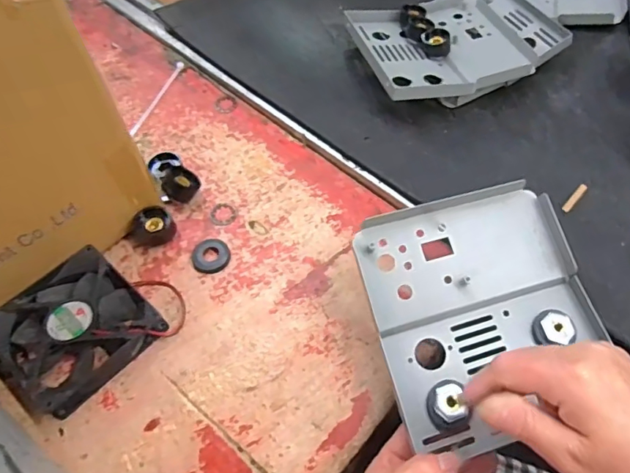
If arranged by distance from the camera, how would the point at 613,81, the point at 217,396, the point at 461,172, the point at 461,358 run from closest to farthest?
the point at 461,358 → the point at 217,396 → the point at 461,172 → the point at 613,81

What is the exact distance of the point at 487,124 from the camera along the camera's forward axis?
1.629ft

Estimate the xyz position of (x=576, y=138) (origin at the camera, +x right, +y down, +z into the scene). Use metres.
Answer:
(0.260, -0.097, 0.473)

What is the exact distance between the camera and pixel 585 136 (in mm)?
475

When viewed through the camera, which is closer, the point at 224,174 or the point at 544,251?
the point at 544,251

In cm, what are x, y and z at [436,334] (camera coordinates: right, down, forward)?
(8.8, 7.0, 36.4)

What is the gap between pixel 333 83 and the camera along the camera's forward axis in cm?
55.8

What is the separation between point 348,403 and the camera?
386 millimetres

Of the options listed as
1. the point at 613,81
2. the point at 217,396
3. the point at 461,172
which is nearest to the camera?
the point at 217,396

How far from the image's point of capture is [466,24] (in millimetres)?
572

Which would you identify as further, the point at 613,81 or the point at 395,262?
the point at 613,81

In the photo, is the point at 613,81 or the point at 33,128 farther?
the point at 613,81

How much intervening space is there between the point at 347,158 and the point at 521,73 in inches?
8.30

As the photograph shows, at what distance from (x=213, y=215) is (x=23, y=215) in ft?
0.47

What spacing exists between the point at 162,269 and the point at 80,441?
13.4cm

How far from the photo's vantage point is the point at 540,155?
460mm

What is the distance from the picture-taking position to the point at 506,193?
15.21 inches

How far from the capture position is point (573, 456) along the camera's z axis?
23.9 cm

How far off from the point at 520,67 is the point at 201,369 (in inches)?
16.49

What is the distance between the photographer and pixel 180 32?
0.59 meters

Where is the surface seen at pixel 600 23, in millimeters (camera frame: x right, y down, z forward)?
(343, -256, 560)

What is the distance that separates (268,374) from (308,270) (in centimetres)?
9.0

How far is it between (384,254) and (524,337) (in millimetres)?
118
